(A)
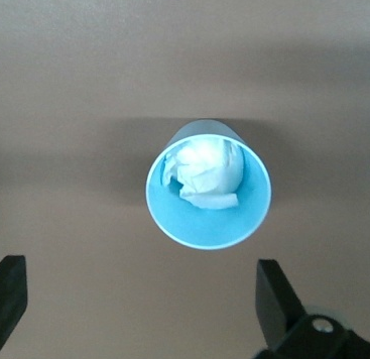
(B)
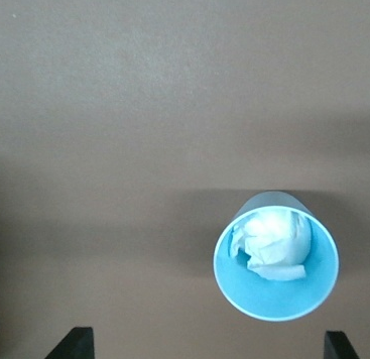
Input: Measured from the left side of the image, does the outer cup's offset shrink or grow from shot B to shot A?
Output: Shrink
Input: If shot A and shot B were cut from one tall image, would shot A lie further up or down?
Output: Down
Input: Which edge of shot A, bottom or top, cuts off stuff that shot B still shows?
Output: Top
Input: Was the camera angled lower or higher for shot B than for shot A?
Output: Higher
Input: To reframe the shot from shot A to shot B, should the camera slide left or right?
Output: Left
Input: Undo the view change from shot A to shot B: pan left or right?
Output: Right
